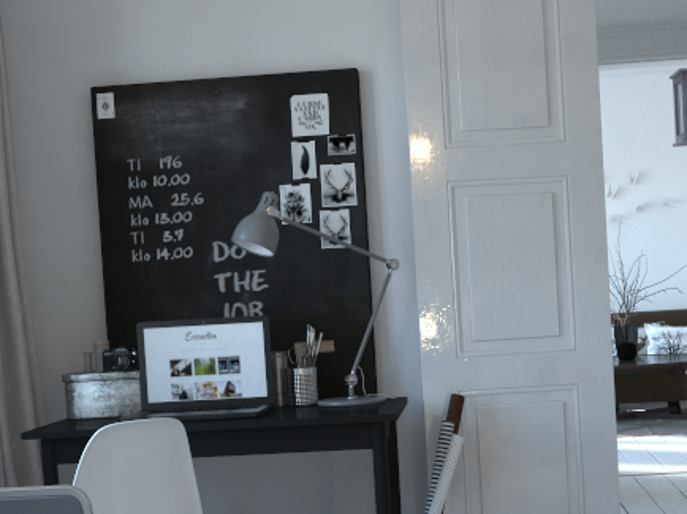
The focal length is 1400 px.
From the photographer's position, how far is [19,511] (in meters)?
2.64

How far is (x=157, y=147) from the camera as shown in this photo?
5009 mm

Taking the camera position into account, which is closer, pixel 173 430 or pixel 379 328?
pixel 173 430

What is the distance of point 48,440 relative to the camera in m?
4.33

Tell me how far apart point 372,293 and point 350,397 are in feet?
1.54

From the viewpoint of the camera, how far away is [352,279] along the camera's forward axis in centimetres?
493

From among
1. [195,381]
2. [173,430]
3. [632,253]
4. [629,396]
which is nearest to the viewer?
[173,430]

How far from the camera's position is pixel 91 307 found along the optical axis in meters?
5.08

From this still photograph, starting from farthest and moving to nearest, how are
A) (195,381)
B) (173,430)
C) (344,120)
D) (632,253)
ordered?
(632,253)
(344,120)
(195,381)
(173,430)

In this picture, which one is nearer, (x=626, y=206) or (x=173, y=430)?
(x=173, y=430)

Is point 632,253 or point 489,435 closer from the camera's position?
point 489,435

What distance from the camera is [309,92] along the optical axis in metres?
4.96

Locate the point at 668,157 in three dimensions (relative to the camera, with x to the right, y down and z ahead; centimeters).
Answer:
(272, -83, 1180)

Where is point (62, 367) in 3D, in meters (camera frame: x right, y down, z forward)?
(-1.02, 0.40, 5.08)

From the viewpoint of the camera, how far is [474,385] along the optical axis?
479cm

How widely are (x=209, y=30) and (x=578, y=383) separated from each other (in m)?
1.80

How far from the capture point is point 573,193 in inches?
190

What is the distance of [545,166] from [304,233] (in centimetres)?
87

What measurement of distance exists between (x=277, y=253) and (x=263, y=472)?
2.58ft

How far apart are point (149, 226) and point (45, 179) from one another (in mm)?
434

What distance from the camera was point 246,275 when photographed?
4.97 meters

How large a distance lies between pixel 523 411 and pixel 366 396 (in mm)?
547

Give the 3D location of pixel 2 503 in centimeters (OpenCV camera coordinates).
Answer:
(-64, 47, 263)
